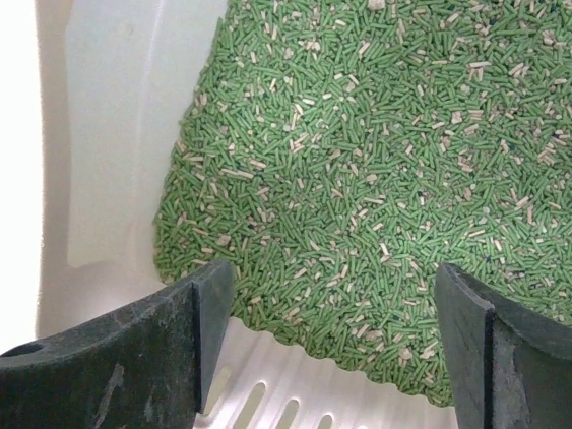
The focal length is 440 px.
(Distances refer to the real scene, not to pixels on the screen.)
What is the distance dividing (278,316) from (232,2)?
0.142 meters

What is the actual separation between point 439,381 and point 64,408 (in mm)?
179

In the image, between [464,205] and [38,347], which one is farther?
[464,205]

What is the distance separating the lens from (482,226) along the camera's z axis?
0.622ft

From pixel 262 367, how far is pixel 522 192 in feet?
0.479

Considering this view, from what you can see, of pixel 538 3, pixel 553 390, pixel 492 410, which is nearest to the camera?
pixel 553 390

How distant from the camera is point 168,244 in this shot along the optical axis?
21.2cm

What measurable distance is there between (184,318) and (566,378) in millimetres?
88

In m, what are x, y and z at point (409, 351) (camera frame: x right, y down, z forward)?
(0.059, 0.065, 0.203)

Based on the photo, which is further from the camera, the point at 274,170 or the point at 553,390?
the point at 274,170

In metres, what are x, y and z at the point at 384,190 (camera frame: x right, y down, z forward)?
(0.045, -0.011, 0.196)

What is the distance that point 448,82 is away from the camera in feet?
0.606

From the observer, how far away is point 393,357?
0.206 meters

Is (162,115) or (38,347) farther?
(162,115)

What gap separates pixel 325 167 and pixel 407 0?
79 millimetres

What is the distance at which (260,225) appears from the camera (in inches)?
8.12

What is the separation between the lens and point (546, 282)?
18.6cm

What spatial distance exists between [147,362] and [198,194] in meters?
0.119

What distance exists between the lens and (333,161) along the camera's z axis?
19.8 cm

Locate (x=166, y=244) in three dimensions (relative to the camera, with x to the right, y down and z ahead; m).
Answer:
(-0.054, 0.014, 0.213)

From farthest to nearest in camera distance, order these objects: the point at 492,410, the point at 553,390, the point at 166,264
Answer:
the point at 166,264 → the point at 492,410 → the point at 553,390

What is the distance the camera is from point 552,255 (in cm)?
18.5

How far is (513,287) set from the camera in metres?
0.189
